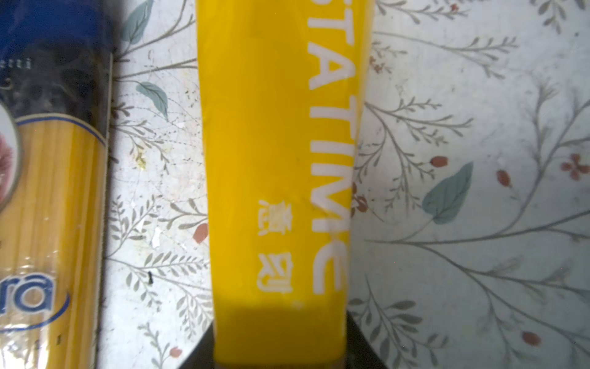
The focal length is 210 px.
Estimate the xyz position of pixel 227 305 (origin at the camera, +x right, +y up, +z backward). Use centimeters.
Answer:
(-1.7, -3.5, -6.2)

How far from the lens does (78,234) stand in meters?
0.103

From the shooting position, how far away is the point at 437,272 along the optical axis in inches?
4.01

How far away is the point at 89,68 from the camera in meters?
0.107

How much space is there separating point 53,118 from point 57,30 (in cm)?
4.1

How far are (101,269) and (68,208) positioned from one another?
0.037 metres

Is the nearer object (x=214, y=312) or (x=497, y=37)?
(x=214, y=312)

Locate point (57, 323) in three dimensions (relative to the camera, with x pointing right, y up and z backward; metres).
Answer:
(-0.107, -0.064, -0.097)

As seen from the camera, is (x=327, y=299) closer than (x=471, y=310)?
Yes

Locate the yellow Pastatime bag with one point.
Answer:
(271, 159)

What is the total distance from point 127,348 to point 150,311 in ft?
0.074

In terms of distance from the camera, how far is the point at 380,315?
103 millimetres

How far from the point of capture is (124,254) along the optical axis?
115mm

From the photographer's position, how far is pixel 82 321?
0.104m

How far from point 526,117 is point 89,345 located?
24.8 cm

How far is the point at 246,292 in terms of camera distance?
0.202ft

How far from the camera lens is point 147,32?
122 mm
